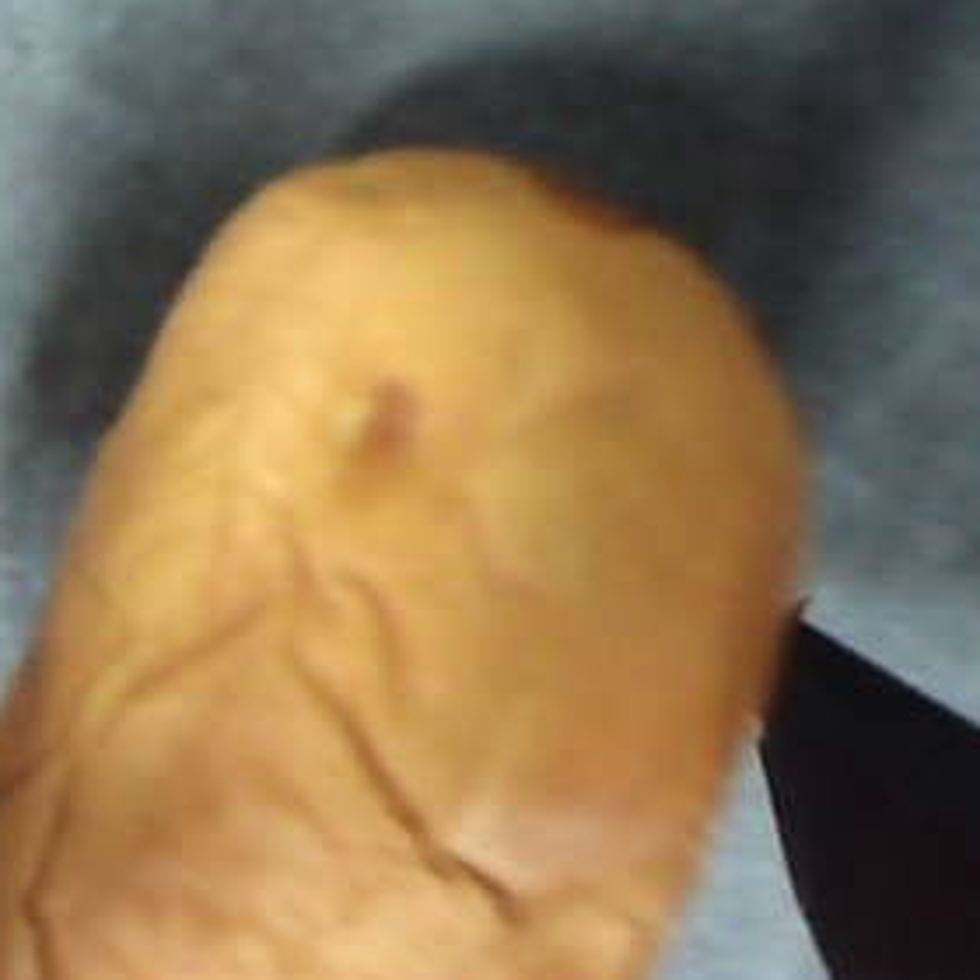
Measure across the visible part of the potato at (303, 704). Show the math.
Actual span ≈ 4.5 cm
Edges: (50, 594), (692, 873)
Span in pixels = √((692 − 50)² + (873 − 594)²) = 700 px
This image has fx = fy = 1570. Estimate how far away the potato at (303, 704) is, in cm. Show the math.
Depth = focal length × actual span / span in pixels = 1570 × 4.5 / 700 = 10.1 cm
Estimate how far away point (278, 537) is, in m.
0.098
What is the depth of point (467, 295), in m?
0.100
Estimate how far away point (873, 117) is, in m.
0.127
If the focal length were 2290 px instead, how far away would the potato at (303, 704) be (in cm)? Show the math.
Depth = focal length × actual span / span in pixels = 2290 × 4.5 / 700 = 14.7 cm
